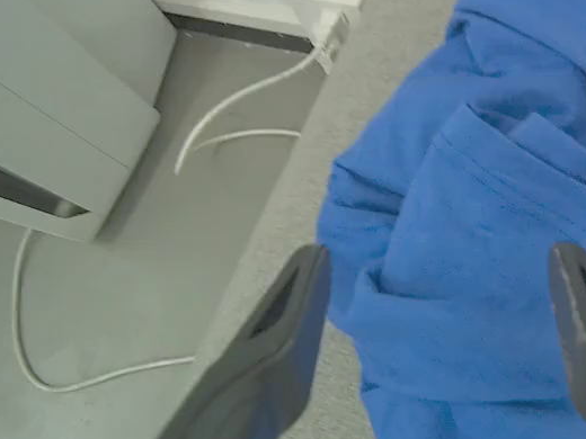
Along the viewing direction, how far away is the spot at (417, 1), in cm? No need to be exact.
33cm, roughly.
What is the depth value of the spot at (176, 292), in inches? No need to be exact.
Maybe 30in.
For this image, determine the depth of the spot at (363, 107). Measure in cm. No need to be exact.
About 31cm.
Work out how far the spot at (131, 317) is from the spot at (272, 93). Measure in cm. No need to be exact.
I get 34cm.
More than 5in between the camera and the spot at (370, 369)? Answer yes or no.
Yes.
